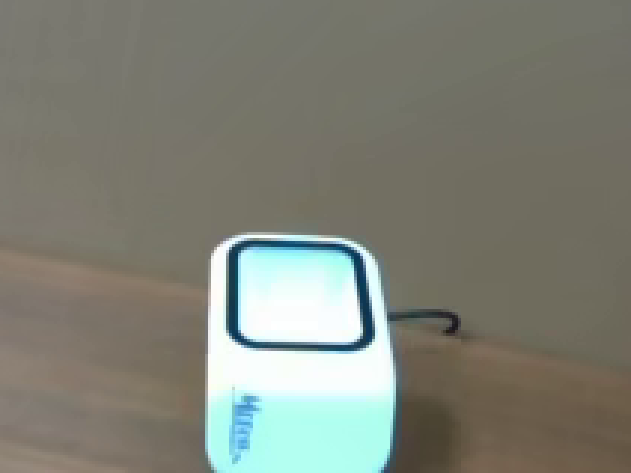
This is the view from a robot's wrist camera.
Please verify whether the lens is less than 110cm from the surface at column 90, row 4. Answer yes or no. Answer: Yes.
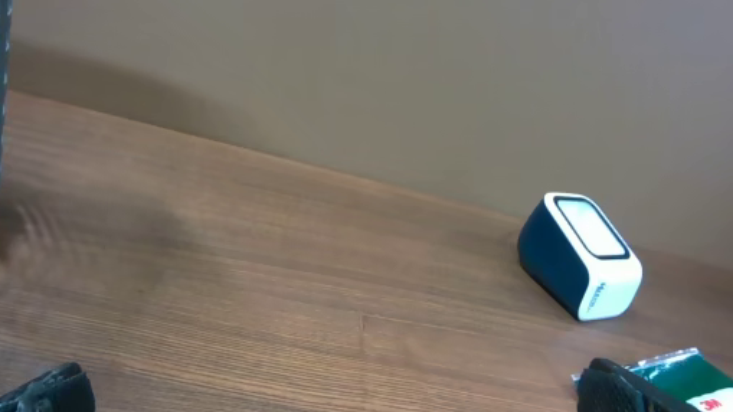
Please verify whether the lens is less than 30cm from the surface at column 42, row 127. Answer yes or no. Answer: No.
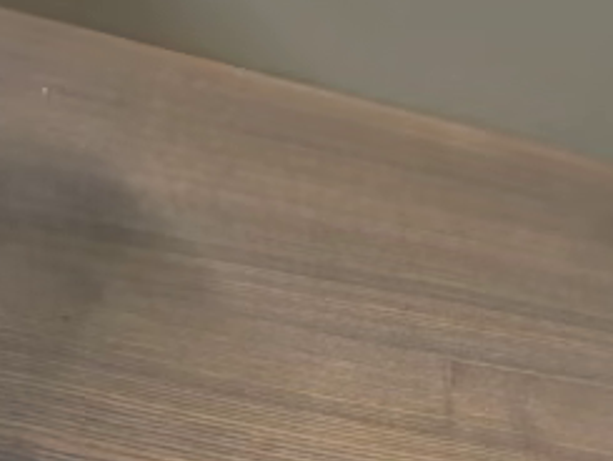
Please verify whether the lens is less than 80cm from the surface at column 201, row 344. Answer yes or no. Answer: Yes.
